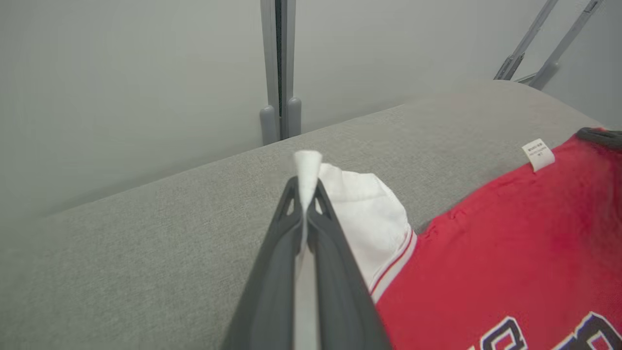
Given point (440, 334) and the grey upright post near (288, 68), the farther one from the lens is the grey upright post near (288, 68).
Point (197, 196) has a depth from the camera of 260 mm.
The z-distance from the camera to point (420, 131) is 337 mm.
